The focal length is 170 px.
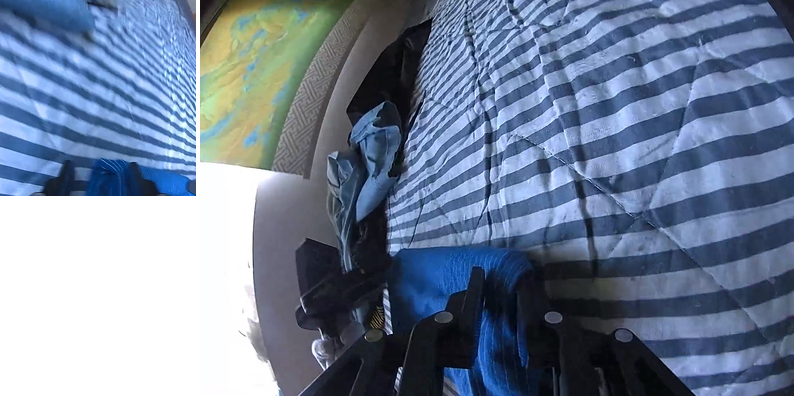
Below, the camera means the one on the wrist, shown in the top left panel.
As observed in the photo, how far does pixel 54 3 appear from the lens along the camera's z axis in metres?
0.115

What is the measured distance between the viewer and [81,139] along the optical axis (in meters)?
0.146

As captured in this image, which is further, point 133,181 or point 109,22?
point 109,22

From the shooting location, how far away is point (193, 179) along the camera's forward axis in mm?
311

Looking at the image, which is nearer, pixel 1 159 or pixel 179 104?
pixel 1 159

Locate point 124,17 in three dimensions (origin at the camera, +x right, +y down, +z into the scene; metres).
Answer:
(0.042, -0.135, 0.251)

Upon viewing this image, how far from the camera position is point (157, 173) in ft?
0.596

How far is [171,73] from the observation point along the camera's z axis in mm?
318

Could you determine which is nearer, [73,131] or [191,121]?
[73,131]

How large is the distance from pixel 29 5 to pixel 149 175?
20.9 cm

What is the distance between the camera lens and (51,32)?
5.94 inches

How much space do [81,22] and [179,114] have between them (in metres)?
0.255

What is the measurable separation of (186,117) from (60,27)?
307 mm

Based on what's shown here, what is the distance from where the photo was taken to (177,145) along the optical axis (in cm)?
27.2

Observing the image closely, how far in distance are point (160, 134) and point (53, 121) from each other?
0.175 meters

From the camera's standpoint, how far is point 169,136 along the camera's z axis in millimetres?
257

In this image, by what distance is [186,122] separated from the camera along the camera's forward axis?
1.048 feet

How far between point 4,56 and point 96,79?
95mm

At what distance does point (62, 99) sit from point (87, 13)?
0.086 metres

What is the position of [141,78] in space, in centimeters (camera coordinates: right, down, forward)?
(6.2, -2.9, 23.3)

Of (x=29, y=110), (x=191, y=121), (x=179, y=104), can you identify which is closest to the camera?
(x=29, y=110)

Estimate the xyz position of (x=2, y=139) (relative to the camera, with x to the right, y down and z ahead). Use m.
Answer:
(-0.068, 0.028, 0.102)

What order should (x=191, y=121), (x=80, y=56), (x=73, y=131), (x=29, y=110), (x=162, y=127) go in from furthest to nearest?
(x=191, y=121) → (x=162, y=127) → (x=80, y=56) → (x=73, y=131) → (x=29, y=110)
